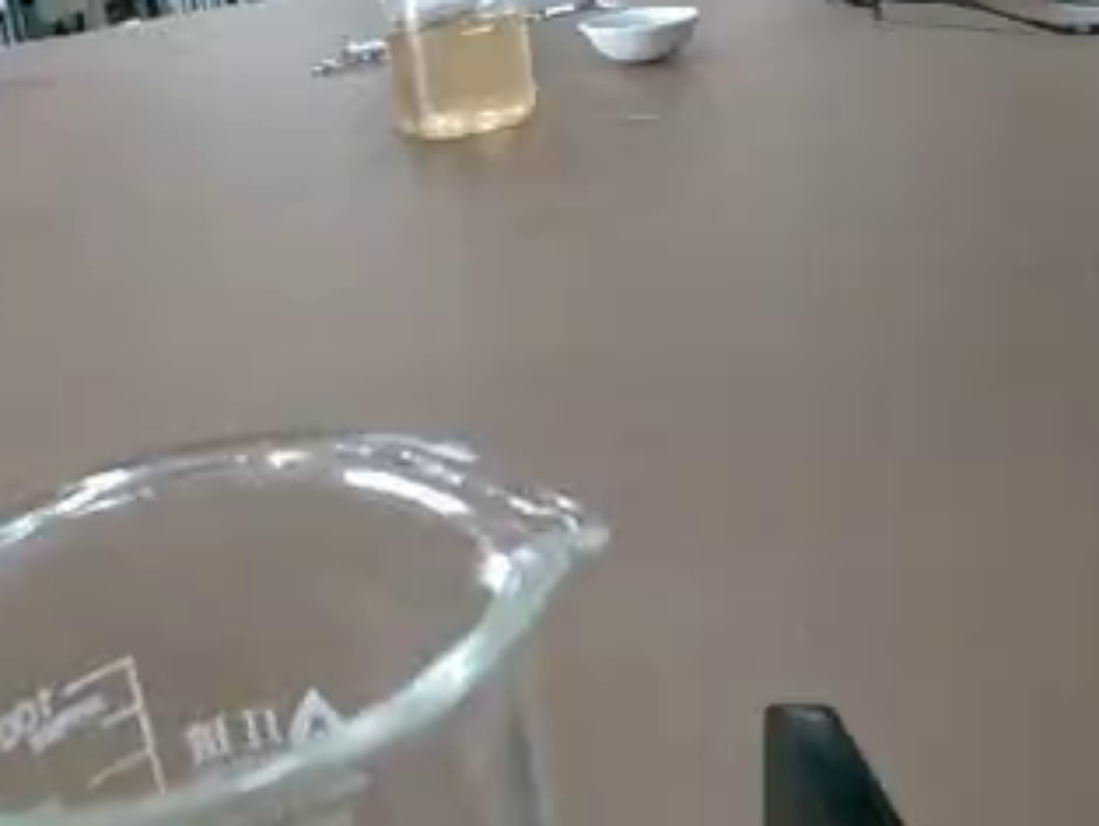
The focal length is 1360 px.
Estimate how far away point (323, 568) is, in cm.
13.4
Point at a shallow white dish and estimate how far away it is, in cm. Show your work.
Pixel: (631, 36)
Opposite edges: (586, 36), (687, 36)
Size in pixels = 687 - 586 = 101 px
Physical size ≈ 5.6 cm
Distance = focal length × physical size / size in pixels = 1360 × 5.6 / 101 = 75.4 cm
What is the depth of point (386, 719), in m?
0.11
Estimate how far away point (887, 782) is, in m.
0.18
